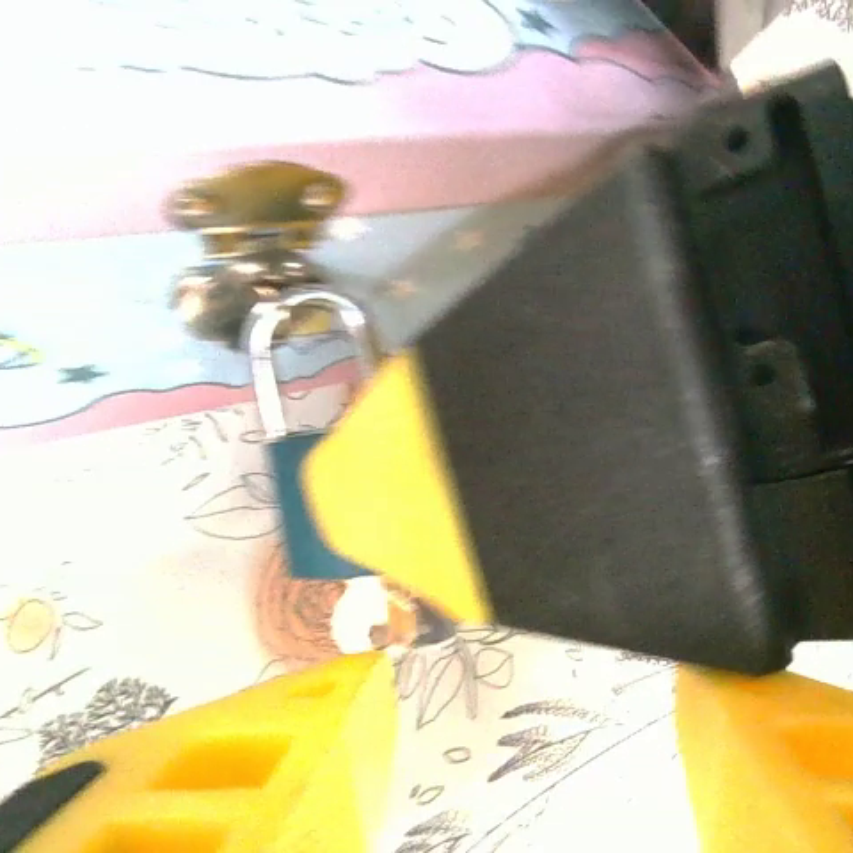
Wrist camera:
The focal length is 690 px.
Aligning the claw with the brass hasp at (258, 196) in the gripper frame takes 4 cm left and 6 cm up.
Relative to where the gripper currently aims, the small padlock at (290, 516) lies 4 cm left and 1 cm up.
